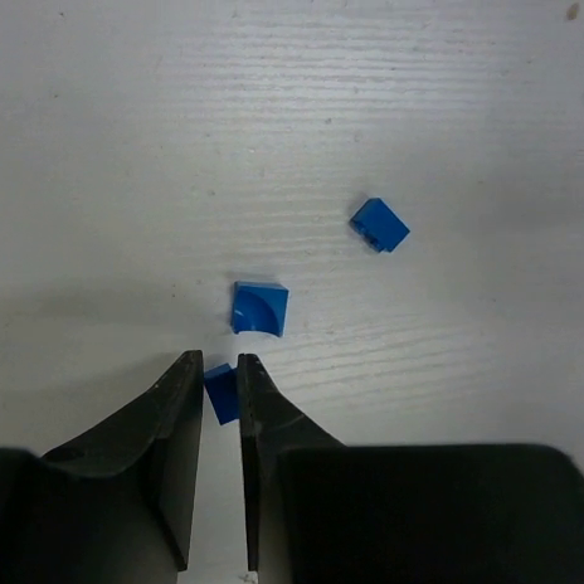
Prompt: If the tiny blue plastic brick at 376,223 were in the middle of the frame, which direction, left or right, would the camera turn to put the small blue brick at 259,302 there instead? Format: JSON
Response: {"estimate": "left"}

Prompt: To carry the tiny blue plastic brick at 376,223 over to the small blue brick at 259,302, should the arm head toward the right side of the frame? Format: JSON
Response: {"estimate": "no"}

